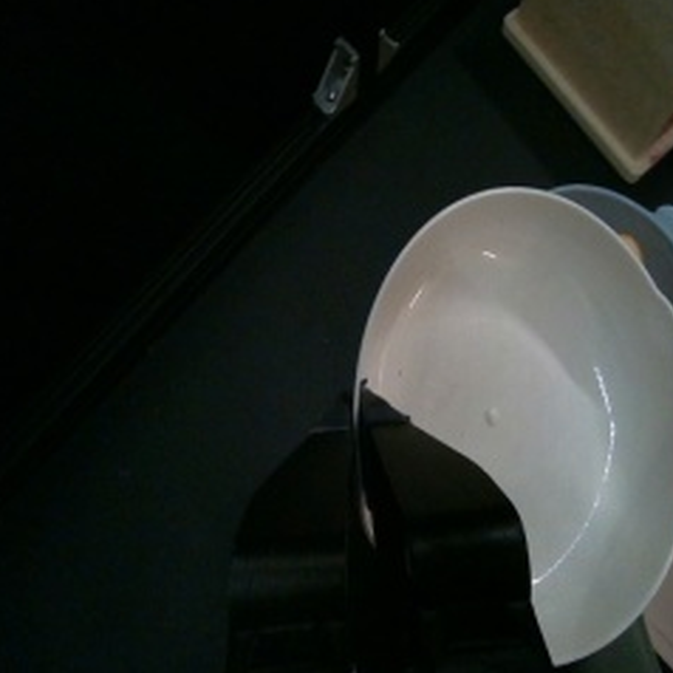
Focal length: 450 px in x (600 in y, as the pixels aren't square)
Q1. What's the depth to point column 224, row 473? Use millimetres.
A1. Point column 224, row 473 appears at a camera distance of 247 millimetres.

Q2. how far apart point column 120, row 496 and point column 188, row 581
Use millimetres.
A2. Point column 188, row 581 lies at a distance from point column 120, row 496 of about 53 millimetres.

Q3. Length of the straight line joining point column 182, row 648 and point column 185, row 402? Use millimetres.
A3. The distance separating point column 182, row 648 and point column 185, row 402 is roughly 97 millimetres.

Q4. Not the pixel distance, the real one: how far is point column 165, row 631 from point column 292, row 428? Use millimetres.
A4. Going straight from point column 165, row 631 to point column 292, row 428 covers 101 millimetres.

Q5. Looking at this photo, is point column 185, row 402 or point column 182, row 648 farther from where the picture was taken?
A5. Between point column 185, row 402 and point column 182, row 648, the one lying at greater depth is point column 185, row 402.

